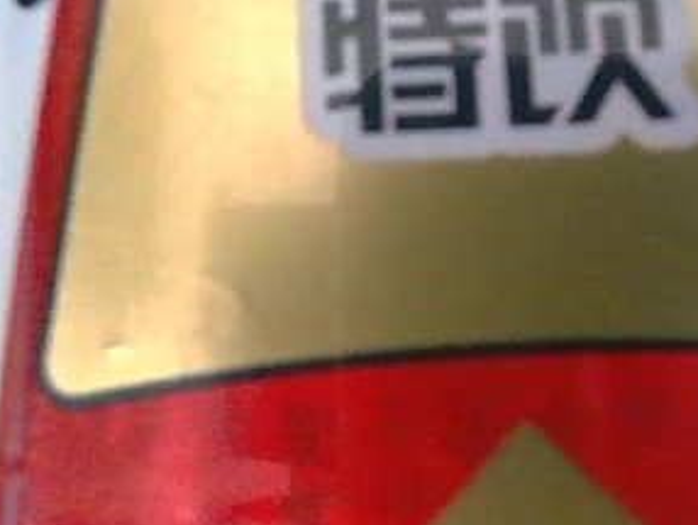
**How far into the scene is the point at (x=547, y=467), counting from the camera?**
Around 49 millimeters.

**How far into the scene is the point at (x=147, y=15), counting from the camera?**
Around 56 millimeters.

**How far into the scene is the point at (x=201, y=203), counting from the camera?**
Around 54 millimeters.

**How far into the scene is the point at (x=506, y=443), counting from the camera?**
Around 49 millimeters.

